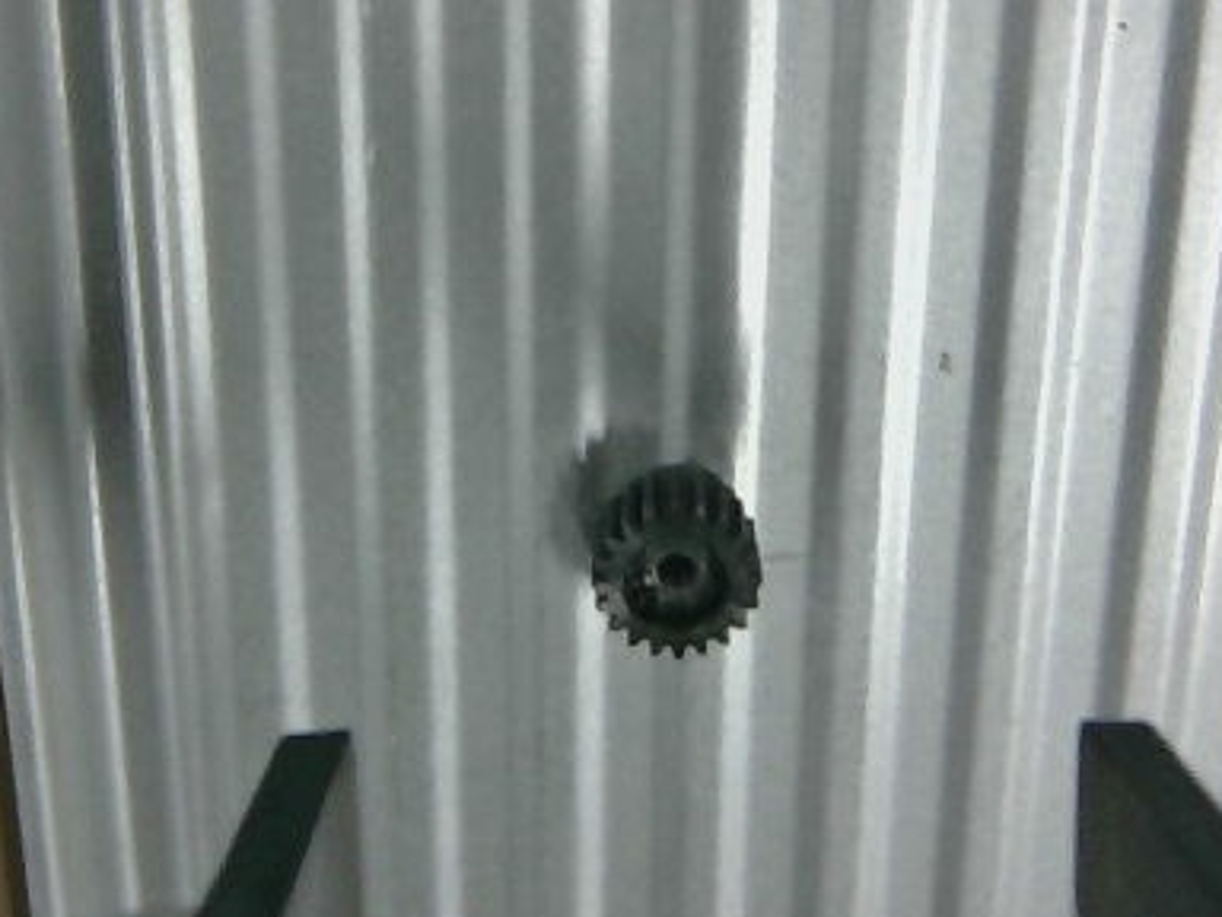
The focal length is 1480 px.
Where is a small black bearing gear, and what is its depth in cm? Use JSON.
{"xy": [676, 539], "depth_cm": 18.5}
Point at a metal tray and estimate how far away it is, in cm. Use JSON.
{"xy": [924, 14], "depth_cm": 17.9}
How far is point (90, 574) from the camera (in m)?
0.196
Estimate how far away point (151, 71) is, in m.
0.179
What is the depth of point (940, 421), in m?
0.193
